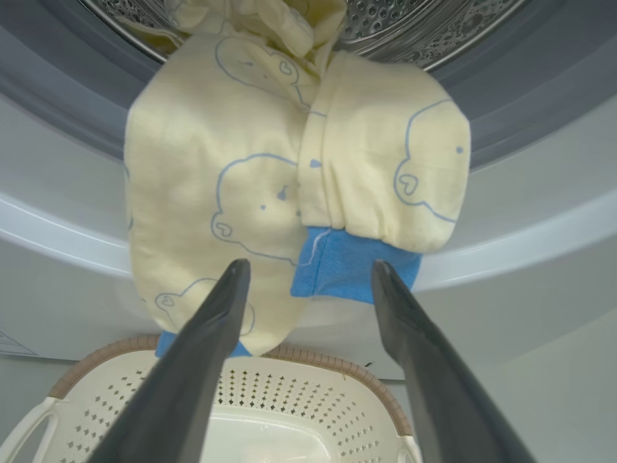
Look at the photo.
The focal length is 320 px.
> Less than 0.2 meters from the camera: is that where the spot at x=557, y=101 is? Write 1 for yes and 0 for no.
1
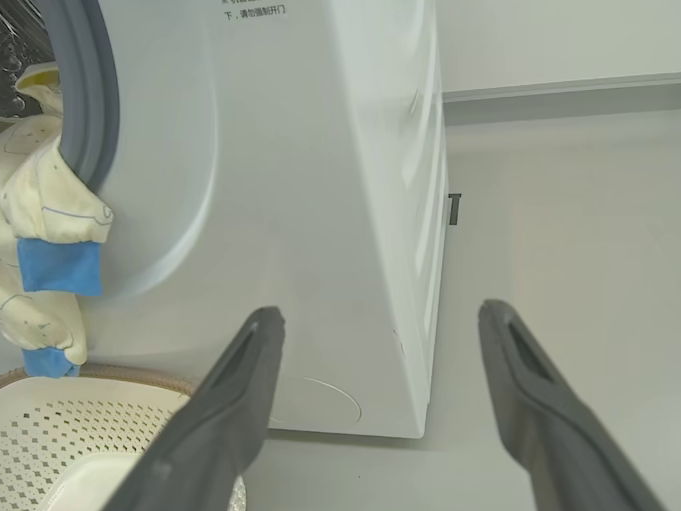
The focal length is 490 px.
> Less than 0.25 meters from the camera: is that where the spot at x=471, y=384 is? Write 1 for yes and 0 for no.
0
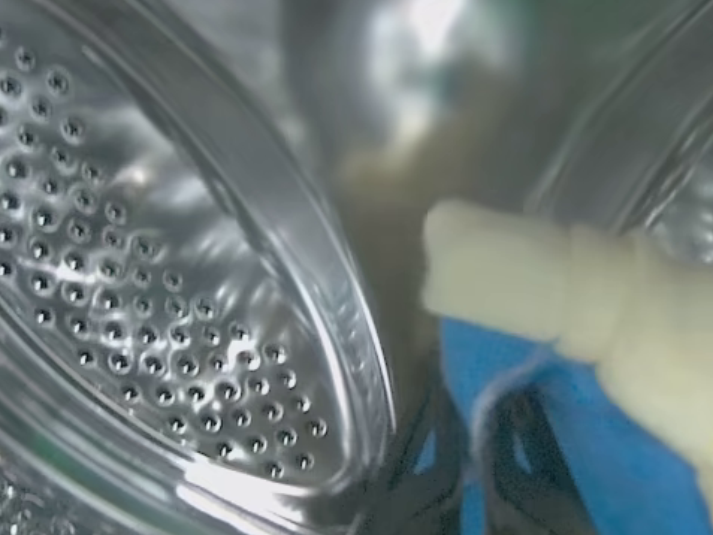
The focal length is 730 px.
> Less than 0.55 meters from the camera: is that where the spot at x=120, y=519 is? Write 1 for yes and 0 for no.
1
